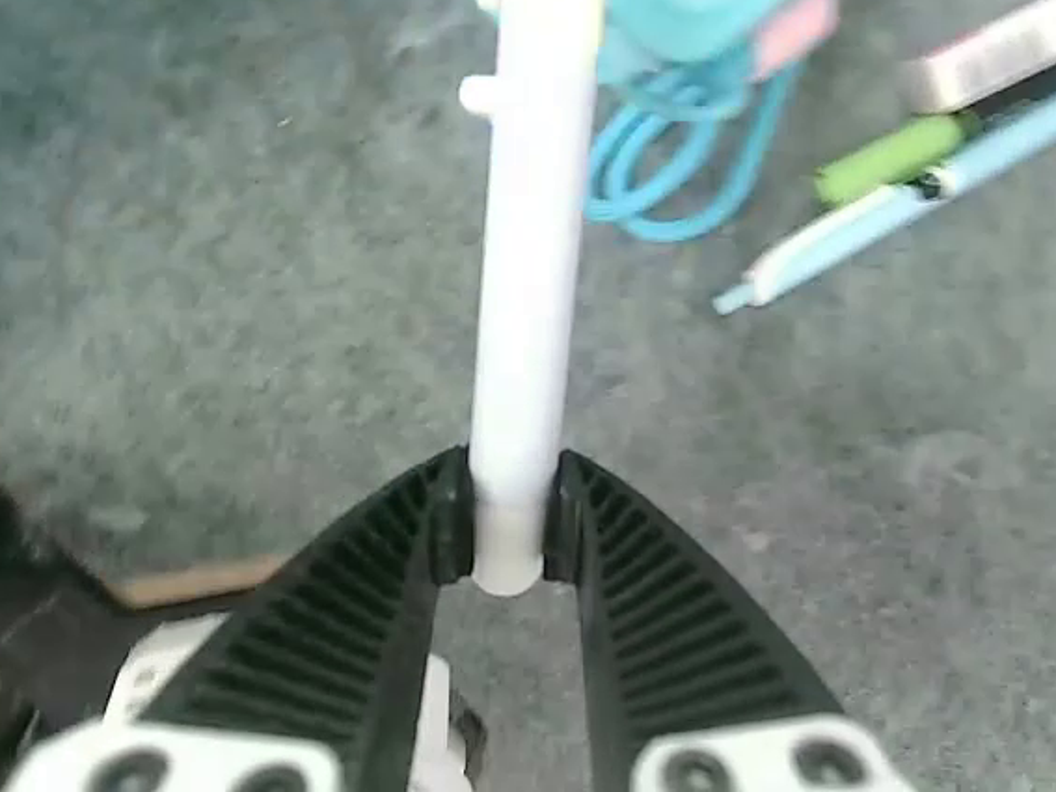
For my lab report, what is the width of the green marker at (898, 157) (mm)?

Close to 14 mm.

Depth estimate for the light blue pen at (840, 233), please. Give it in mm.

Looks like 240 mm.

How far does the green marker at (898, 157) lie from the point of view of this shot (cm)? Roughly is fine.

The green marker at (898, 157) sits about 24 cm away.

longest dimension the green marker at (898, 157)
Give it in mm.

close to 48 mm

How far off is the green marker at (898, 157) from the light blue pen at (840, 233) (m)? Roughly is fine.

0.03 m or so.

